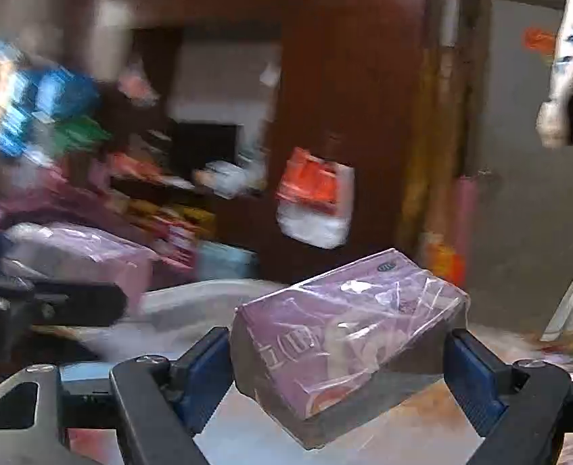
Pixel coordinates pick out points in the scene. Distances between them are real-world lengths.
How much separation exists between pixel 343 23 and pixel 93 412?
8.832 ft

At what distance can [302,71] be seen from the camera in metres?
2.62

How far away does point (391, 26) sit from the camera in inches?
94.38

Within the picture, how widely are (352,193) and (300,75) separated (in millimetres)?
706

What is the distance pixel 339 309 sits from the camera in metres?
0.13

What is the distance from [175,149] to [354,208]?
1415 mm

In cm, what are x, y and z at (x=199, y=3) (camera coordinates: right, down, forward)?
(-57.1, -141.6, 287.9)

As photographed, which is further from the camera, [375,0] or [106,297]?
[375,0]

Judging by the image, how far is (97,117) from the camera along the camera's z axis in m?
3.31

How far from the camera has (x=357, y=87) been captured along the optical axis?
8.202ft

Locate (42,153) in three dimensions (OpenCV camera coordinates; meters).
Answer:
(-1.618, -0.500, 3.014)

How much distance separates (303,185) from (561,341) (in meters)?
1.48

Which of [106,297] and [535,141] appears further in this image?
[535,141]

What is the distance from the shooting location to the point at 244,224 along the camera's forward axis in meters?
2.83

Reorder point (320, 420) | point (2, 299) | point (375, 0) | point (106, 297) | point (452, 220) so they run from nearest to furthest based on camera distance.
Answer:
point (320, 420)
point (2, 299)
point (106, 297)
point (375, 0)
point (452, 220)

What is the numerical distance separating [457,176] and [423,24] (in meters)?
0.86

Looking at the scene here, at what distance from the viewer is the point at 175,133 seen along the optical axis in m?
3.34

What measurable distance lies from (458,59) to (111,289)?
2.89 metres

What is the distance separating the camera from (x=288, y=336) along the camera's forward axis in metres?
0.13

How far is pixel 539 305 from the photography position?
2.47 m

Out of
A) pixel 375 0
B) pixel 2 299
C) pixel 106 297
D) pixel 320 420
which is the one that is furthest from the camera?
pixel 375 0

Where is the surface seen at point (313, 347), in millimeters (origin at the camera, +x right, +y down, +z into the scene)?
(6, 29, 124)

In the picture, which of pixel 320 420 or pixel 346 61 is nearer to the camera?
pixel 320 420
